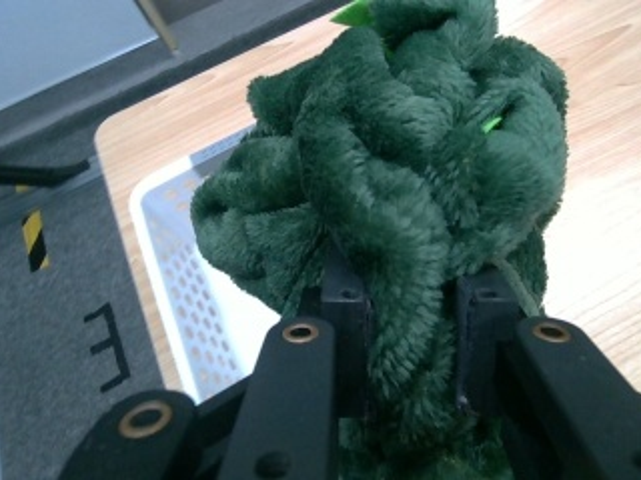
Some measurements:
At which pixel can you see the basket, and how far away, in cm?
(183, 291), 28.5 cm

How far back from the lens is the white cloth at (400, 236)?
I can't answer that: there isn't a white cloth in the photo.

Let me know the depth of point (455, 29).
about 8.2 cm

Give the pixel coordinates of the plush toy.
(403, 189)

